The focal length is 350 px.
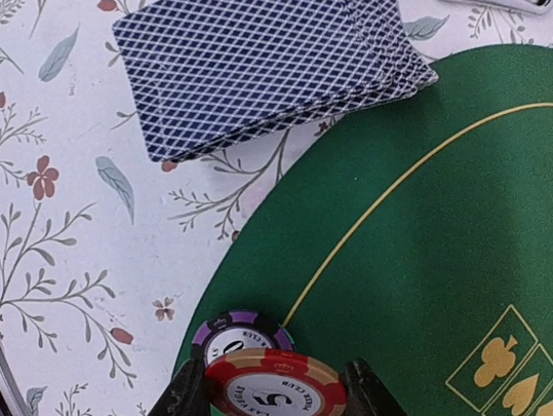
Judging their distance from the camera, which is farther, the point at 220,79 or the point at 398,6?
the point at 398,6

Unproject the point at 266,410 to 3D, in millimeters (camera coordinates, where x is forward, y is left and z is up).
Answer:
(89, 3, -58)

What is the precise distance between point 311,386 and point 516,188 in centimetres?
14.7

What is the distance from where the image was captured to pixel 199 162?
0.140 metres

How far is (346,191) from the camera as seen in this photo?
0.144 m

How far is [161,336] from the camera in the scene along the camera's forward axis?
14.2cm

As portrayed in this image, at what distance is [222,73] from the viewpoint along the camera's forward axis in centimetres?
11.0

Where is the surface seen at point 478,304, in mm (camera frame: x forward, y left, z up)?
(153, -103, -50)

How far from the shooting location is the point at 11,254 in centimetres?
13.4

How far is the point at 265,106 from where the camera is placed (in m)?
0.108

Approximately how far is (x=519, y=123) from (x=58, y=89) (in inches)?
9.03

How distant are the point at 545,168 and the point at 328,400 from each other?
6.64 inches

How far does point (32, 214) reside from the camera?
0.440 feet

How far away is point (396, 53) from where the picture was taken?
4.86 inches

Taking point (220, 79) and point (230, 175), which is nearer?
point (220, 79)

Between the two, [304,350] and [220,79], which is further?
[304,350]

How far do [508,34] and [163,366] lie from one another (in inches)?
9.75
